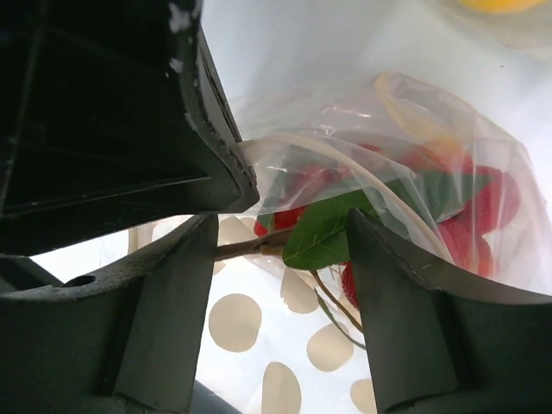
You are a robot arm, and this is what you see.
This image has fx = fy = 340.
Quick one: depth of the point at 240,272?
257 mm
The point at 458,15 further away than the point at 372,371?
yep
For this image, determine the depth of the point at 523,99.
217 mm
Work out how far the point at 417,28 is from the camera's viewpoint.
223 mm
